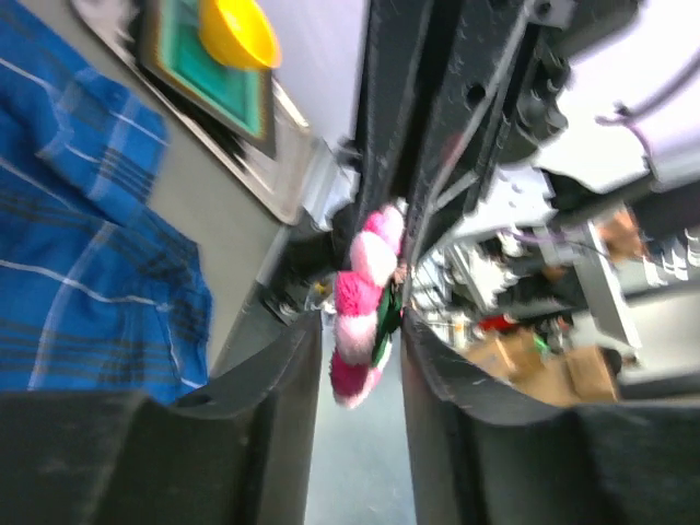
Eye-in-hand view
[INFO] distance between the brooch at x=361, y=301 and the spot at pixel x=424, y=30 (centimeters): 10.4
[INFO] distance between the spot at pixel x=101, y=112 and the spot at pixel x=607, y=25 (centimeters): 39.8
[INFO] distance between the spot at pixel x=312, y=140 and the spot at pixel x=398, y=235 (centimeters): 67.1
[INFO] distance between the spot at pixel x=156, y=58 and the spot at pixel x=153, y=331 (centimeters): 29.5
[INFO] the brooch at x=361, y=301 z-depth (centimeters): 11.9
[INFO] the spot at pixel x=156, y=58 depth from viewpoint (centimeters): 45.4
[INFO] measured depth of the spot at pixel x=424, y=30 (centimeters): 15.4
